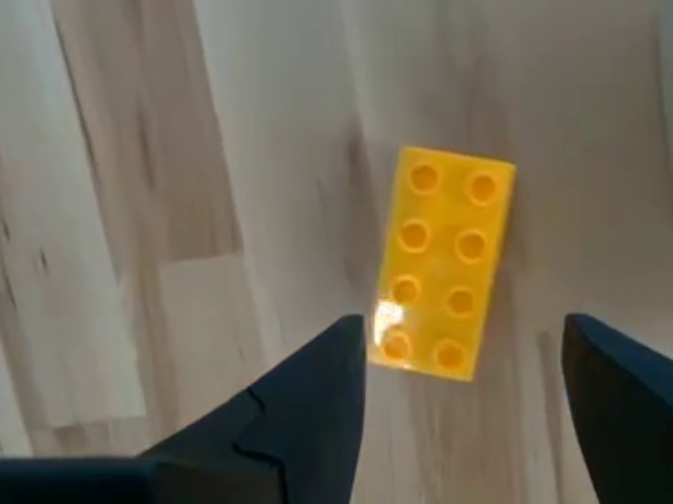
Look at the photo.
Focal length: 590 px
To get my fingers lined up with the yellow block, which way and how far do I move sideways? -> Left 0.3 centimeters
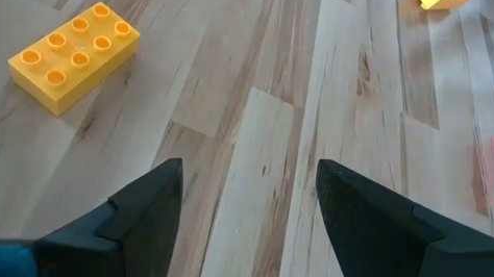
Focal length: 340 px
To get my fingers lined up with the yellow block at (74,55), which way and how far do I move sideways? -> Left 8.9 centimeters
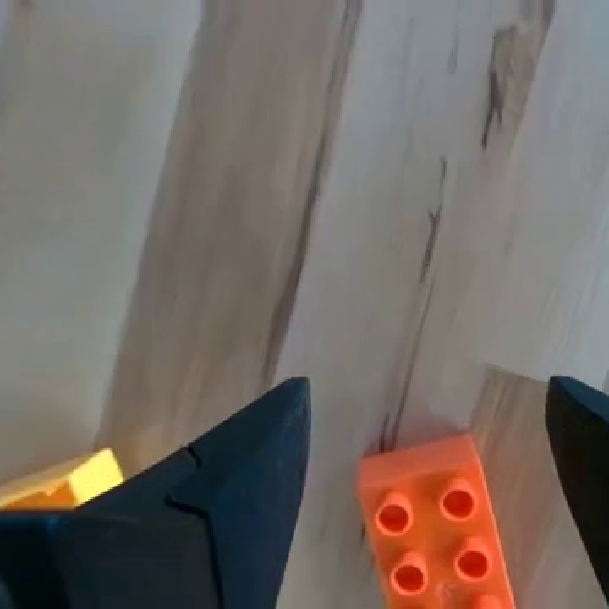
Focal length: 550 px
To get my fingers lined up with the orange brick, which way and how far do I move sideways? -> Right 0.2 centimeters
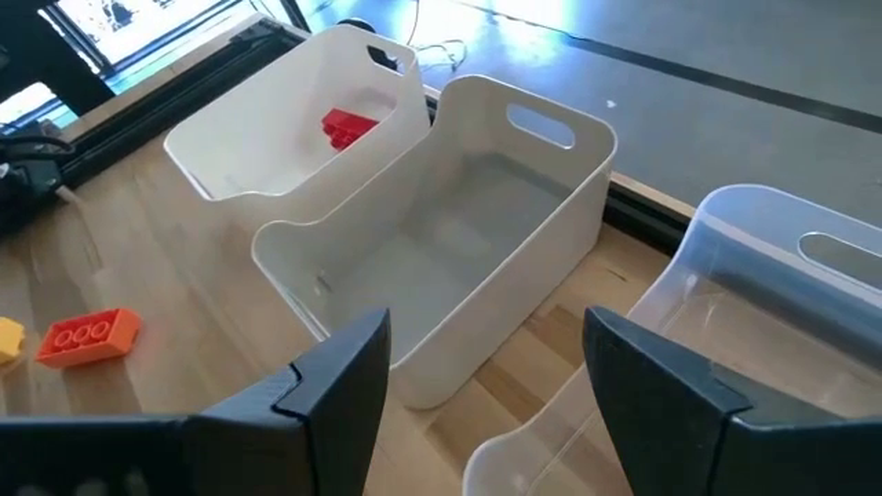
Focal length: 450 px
To get my fingers lined up with the lone red block at (347,127), which way and how far do I move sideways? -> Left 10.0 centimeters
